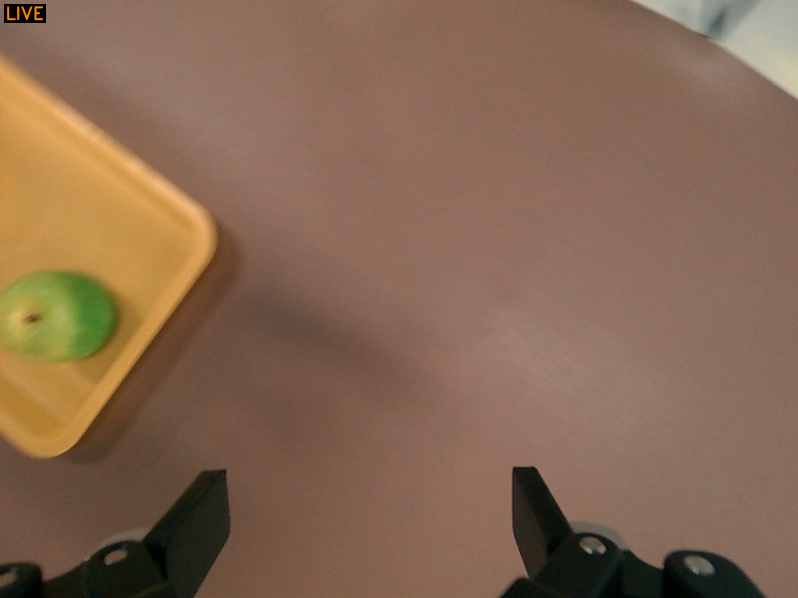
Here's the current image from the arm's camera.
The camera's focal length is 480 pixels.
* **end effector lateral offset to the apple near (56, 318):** Left: 0.263m.
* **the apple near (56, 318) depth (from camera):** 0.382m.
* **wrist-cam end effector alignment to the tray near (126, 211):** Left: 0.245m, then up: 0.109m.
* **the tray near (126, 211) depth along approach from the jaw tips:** 0.303m.
